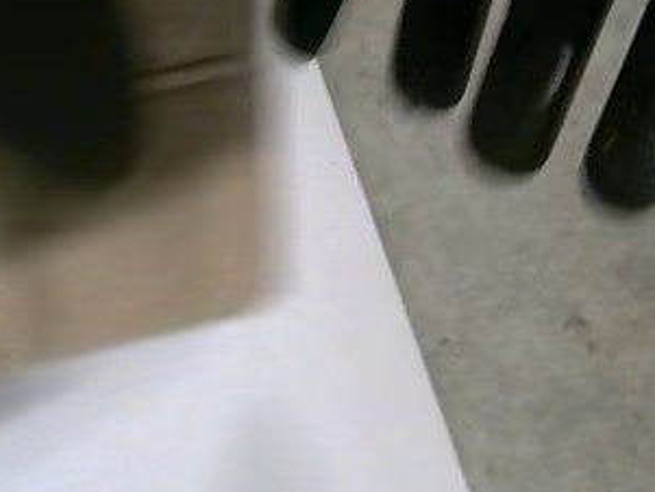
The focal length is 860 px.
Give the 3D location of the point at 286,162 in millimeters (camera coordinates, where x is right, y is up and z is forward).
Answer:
(-22, 45, 457)

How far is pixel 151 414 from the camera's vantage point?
0.269 metres

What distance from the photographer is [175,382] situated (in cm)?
28.7

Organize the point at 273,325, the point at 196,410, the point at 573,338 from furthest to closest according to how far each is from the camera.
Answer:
1. the point at 573,338
2. the point at 273,325
3. the point at 196,410

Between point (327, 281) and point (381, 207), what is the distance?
0.143 meters

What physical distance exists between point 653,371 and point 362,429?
0.223m

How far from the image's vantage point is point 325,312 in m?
0.438

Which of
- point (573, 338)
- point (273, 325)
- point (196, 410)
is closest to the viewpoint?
point (196, 410)

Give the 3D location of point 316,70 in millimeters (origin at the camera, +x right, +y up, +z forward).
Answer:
(-7, 119, 579)

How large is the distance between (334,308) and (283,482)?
0.133 meters

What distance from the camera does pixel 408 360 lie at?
21.96 inches

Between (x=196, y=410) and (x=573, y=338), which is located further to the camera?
(x=573, y=338)

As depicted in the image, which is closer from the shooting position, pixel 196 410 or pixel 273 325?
pixel 196 410

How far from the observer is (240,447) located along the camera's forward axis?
0.314 m

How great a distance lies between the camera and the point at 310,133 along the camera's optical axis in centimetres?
51.3

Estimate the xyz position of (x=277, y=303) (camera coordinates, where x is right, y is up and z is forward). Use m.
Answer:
(-0.022, -0.025, 0.384)

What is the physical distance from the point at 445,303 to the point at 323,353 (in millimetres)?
187

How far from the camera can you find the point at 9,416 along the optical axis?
0.214 meters

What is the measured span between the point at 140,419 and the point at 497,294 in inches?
13.90

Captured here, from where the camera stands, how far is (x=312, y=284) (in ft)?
1.424

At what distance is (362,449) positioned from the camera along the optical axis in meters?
0.427

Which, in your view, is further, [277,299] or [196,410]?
[277,299]

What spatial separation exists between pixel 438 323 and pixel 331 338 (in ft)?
0.551
